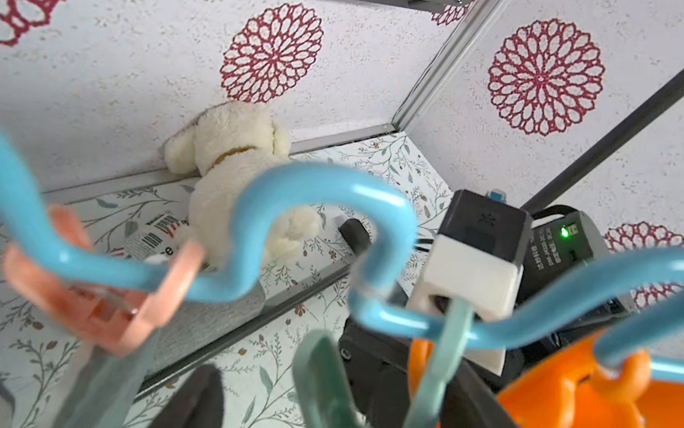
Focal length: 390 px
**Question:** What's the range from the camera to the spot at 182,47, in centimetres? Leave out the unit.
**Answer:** 45.6

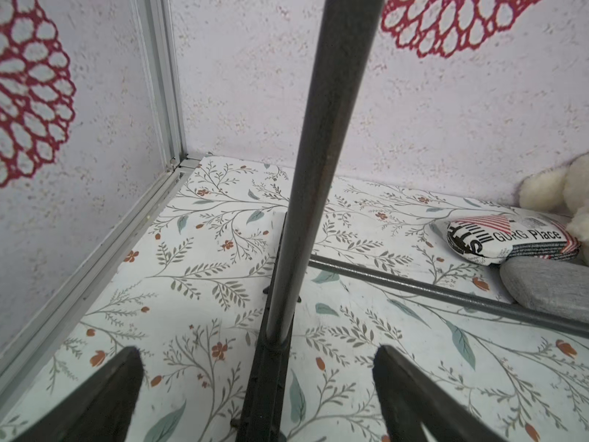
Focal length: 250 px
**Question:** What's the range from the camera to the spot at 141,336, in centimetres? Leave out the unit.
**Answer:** 19.3

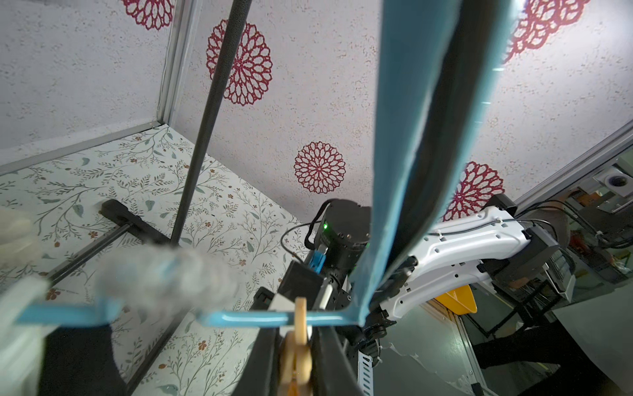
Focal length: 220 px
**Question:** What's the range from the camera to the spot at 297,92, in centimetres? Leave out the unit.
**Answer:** 65.7

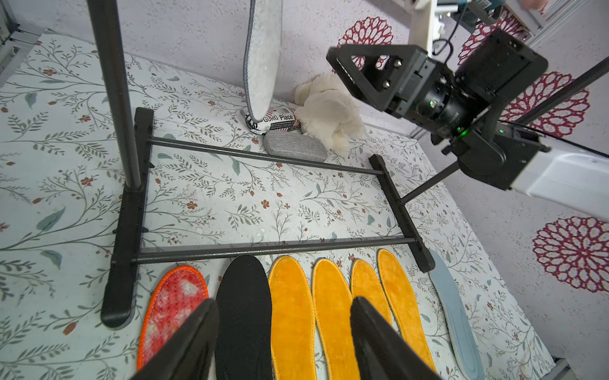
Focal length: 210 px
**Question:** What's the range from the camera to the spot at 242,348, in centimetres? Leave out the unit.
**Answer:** 25.9

